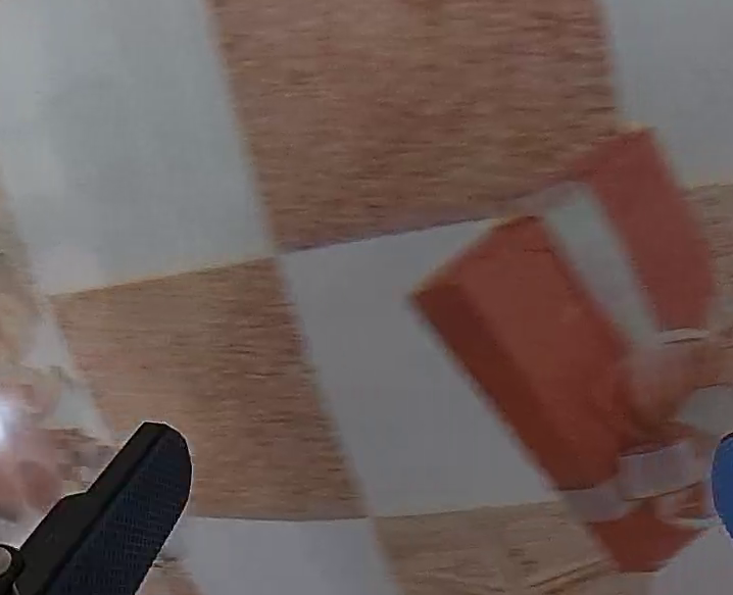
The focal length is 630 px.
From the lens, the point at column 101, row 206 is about 12.6 centimetres away.
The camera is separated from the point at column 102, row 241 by 12.9 centimetres.
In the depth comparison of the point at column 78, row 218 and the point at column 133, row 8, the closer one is the point at column 133, row 8.
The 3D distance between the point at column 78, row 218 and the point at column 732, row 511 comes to 14.6 centimetres.
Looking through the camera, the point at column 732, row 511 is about 9.6 centimetres away.
